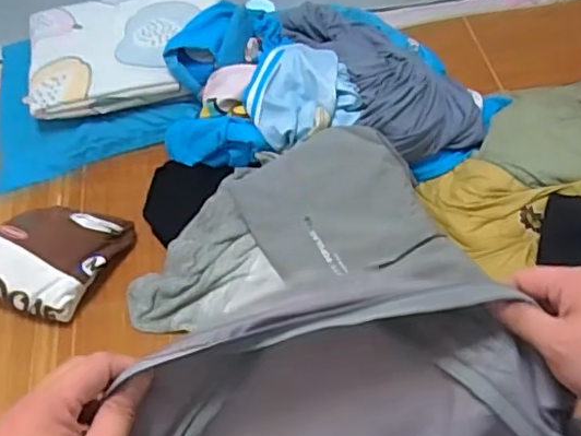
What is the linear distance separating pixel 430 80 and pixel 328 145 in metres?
0.29

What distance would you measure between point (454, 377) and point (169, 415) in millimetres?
197

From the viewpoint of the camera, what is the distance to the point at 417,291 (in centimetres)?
43.4

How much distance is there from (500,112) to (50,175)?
1.03 meters

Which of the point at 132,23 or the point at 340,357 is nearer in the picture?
the point at 340,357

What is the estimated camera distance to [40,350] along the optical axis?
123.5 cm

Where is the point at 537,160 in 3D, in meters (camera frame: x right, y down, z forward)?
(0.524, -0.123, 1.280)

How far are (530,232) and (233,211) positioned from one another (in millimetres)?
608

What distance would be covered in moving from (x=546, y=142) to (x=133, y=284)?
0.89 metres

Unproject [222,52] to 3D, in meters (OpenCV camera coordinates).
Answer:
(-0.153, -0.375, 1.449)

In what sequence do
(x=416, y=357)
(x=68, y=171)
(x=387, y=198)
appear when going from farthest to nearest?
(x=68, y=171)
(x=387, y=198)
(x=416, y=357)

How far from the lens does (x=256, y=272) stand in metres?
1.23

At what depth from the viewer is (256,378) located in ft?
1.41

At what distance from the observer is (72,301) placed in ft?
4.07

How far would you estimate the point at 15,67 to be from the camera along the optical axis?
1.62 meters

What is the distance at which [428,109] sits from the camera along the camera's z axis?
1.31 metres

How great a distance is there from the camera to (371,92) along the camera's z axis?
4.286ft

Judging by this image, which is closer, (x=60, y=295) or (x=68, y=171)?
(x=60, y=295)

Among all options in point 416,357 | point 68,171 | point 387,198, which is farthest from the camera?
point 68,171

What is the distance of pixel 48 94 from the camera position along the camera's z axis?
145.9 cm

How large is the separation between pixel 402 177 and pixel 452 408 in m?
0.82

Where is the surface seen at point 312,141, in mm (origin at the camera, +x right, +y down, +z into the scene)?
(48, -158, 1299)
